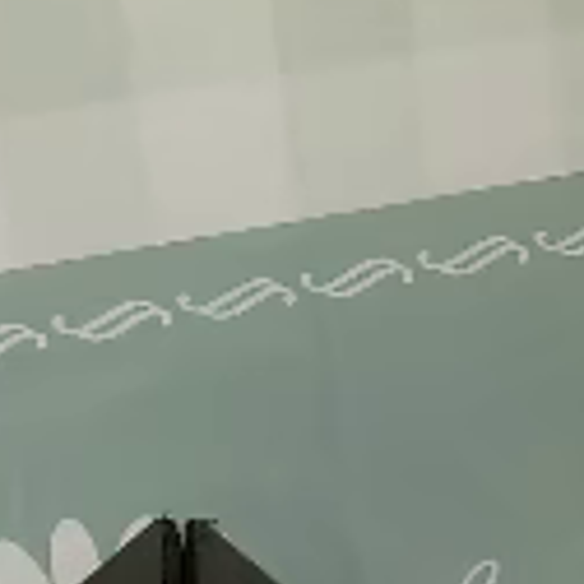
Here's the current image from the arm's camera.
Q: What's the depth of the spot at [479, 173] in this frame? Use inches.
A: 13.0 in
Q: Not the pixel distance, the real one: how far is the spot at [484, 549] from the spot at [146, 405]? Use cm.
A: 11.4 cm
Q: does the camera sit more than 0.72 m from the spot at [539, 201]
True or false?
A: false
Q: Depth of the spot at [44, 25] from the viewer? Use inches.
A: 11.7 in
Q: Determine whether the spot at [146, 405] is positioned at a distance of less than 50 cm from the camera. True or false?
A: true
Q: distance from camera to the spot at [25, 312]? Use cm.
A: 30.1 cm
